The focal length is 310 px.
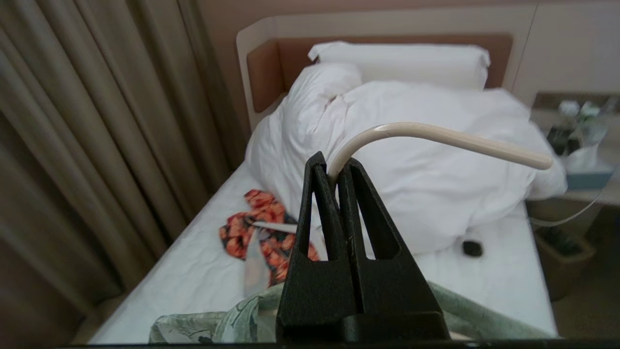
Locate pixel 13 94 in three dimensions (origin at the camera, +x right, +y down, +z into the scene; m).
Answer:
(-1.127, -0.308, 1.171)

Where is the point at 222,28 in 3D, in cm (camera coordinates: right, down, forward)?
(-52.0, -86.1, 182.3)

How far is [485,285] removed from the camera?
0.874 metres

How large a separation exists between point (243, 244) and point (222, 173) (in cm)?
118.7

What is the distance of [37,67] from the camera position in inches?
49.69

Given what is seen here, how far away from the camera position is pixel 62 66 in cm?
129.1

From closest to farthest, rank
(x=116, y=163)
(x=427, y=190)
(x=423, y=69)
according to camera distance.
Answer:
(x=427, y=190)
(x=423, y=69)
(x=116, y=163)

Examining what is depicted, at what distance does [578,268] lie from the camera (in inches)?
50.03

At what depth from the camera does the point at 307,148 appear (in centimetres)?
102.3

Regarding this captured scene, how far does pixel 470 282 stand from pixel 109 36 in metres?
1.823

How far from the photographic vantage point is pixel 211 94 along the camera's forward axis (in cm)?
203.5

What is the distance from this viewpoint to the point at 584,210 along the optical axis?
124.7cm

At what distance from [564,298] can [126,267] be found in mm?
2097

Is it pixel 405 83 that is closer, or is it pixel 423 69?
pixel 405 83

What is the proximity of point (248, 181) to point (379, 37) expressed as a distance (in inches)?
36.05

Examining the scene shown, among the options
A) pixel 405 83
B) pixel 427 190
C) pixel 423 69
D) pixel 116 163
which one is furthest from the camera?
pixel 116 163

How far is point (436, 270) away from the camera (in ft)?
3.072

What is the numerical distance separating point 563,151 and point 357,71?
979mm

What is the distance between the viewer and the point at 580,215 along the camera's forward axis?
1.278 m

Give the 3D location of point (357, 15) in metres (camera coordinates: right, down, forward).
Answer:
(0.218, -0.756, 1.468)

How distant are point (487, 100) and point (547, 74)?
1.995ft

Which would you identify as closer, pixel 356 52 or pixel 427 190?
pixel 427 190

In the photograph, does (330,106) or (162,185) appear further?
(162,185)
